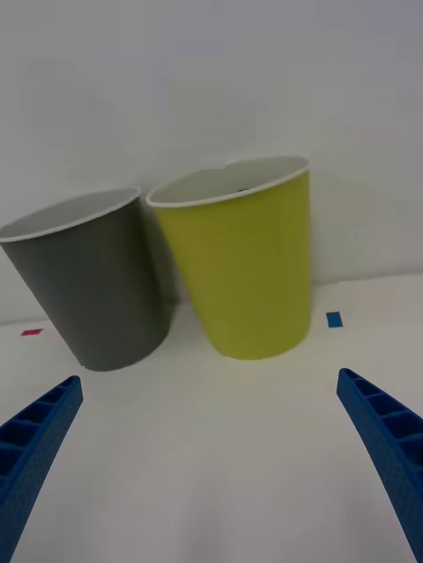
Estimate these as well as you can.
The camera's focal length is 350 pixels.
<question>How far into the scene is the gray bin at pixel (92, 281), counting from the camera in centimetres? Roughly is fine. Say it as you would aloud.</question>
<answer>forty-three centimetres</answer>
<question>Which is farther out, pixel (123, 52) or the light green bin at pixel (252, 263)?</question>
<answer>pixel (123, 52)</answer>
<question>Could you work out the distance between the light green bin at pixel (252, 263) and the gray bin at pixel (92, 281) in centimetres? Roughly is fine. Say it as you would aloud.</question>
<answer>twenty centimetres</answer>
<question>Which is closest to the camera between pixel (199, 380) and pixel (58, 496)?</question>
<answer>pixel (58, 496)</answer>
<question>Find the real distance, not the image one, between pixel (58, 496) and pixel (123, 52). Use centimetres. Roughly is fine. Say it as you would aloud.</question>
<answer>fifty-three centimetres</answer>
<question>How far from the camera would you say pixel (23, 299) is in centimetres? Roughly is fine. Say it as you would aloud.</question>
<answer>seventy centimetres</answer>
